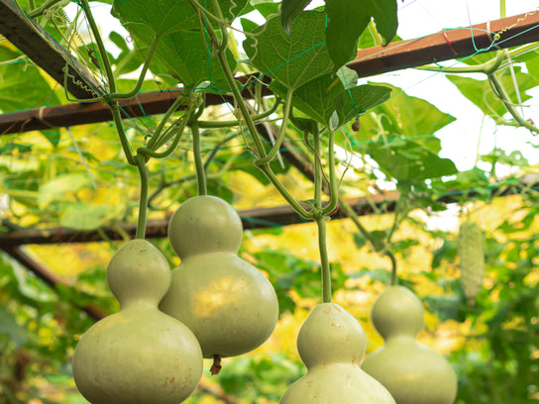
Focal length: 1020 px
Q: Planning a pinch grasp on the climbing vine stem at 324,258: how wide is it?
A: 8 millimeters
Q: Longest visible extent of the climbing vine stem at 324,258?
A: 100 millimeters
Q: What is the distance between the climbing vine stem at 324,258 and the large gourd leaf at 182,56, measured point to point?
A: 280 millimeters
